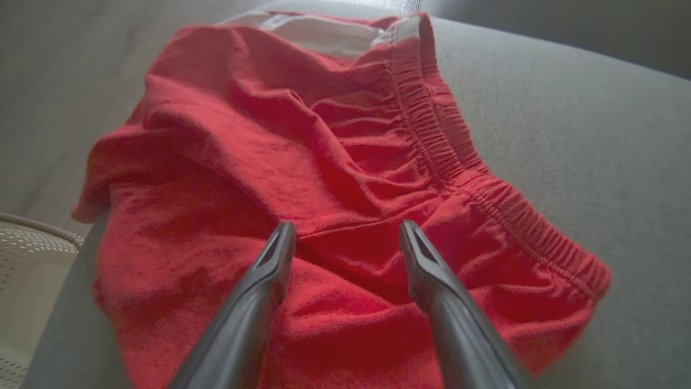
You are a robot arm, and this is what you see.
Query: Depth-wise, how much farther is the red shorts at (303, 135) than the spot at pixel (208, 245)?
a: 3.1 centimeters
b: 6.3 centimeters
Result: a
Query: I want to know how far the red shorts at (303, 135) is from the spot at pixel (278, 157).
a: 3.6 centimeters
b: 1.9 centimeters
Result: b
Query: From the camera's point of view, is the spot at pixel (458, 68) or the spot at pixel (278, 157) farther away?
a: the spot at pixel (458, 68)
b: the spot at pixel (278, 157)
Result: a
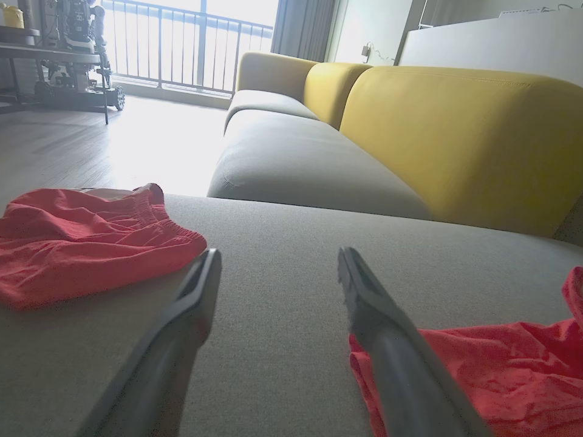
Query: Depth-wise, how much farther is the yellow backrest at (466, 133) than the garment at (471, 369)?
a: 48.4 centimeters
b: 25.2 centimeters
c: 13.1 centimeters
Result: a
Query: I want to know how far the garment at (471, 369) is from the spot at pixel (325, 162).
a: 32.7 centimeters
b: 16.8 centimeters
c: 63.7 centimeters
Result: c
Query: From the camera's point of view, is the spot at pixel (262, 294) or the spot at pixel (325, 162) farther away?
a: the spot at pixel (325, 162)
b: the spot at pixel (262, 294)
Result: a
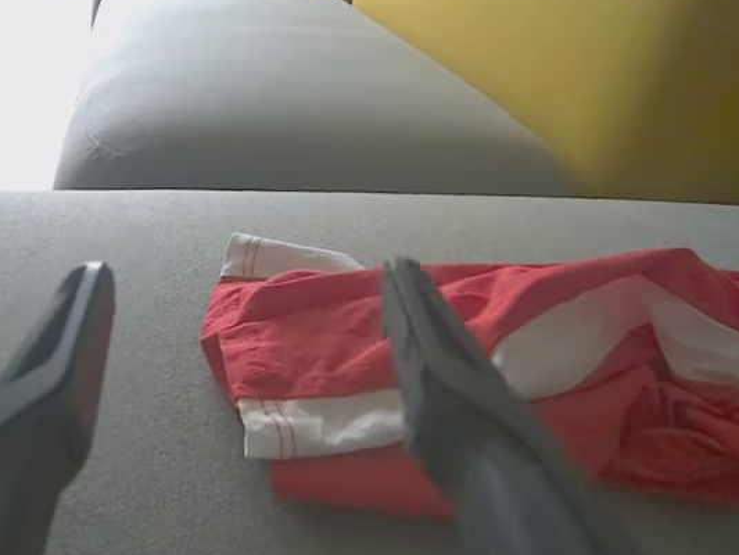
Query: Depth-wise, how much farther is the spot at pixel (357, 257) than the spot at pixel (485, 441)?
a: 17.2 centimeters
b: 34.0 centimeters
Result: b
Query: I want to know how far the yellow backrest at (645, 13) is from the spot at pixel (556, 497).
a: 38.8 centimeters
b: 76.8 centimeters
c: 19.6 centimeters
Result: b
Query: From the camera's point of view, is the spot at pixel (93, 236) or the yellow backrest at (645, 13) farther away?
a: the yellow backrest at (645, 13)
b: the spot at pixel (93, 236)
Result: a
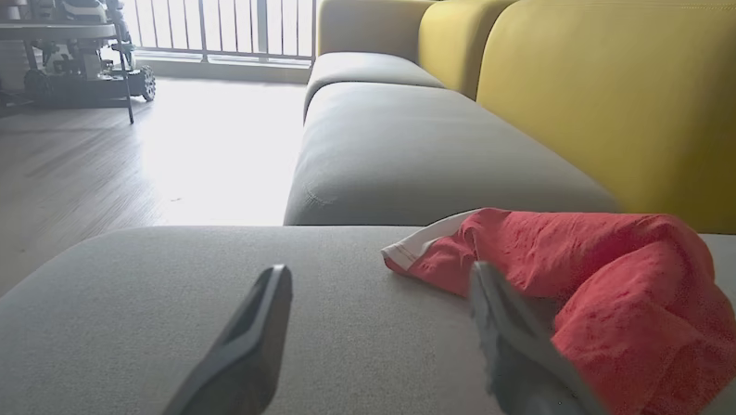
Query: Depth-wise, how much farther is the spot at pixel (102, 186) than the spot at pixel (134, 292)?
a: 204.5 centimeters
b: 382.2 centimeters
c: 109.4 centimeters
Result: c
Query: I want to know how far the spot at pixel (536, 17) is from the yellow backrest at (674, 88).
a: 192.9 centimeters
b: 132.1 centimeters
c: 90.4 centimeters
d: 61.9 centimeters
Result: d
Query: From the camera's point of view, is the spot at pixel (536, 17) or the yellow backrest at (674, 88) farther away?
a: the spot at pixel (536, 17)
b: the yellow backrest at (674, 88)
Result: a
